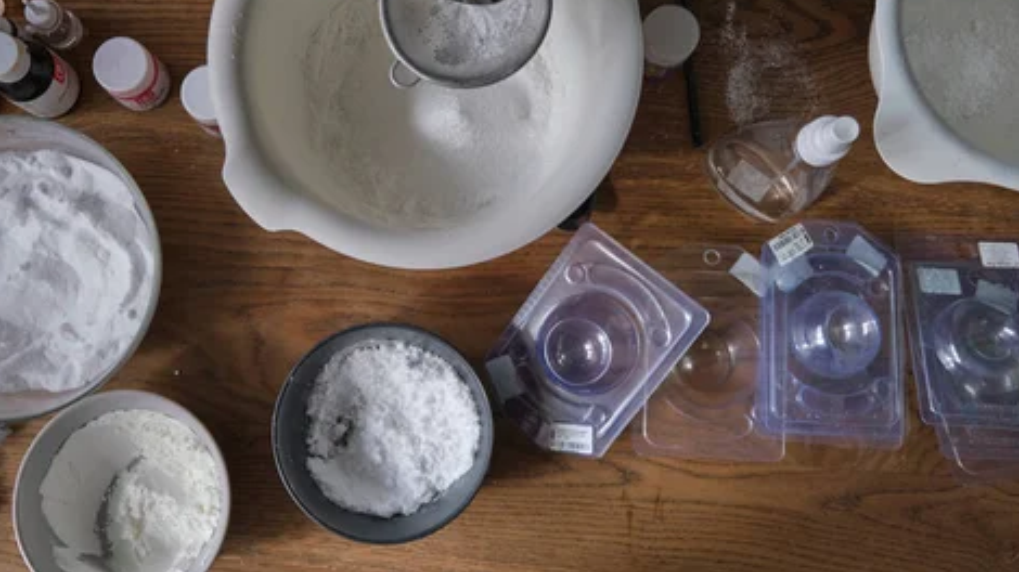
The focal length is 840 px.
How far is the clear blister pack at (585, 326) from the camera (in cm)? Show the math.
Opposite edges: (653, 268), (526, 434)
True size ≈ 21.0 cm
Size in pixels = √((653 - 526)² + (434 - 268)²) = 209 px
Depth = focal length · true size / size in pixels = 840 · 21.0 / 209 = 84.4 cm
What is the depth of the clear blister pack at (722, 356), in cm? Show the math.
Opposite edges: (711, 244), (711, 461)
True size ≈ 22.1 cm
Size in pixels = 461 - 244 = 217 px
Depth = focal length · true size / size in pixels = 840 · 22.1 / 217 = 85.5 cm
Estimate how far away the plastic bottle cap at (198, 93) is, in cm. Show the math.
Opposite edges: (200, 65), (210, 128)
True size ≈ 6.3 cm
Size in pixels = √((210 - 200)² + (128 - 65)²) = 64 px
Depth = focal length · true size / size in pixels = 840 · 6.3 / 64 = 82.7 cm
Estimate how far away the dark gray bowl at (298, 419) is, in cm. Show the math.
Opposite edges: (270, 433), (494, 433)
True size ≈ 20.6 cm
Size in pixels = 494 - 270 = 224 px
Depth = focal length · true size / size in pixels = 840 · 20.6 / 224 = 77.2 cm
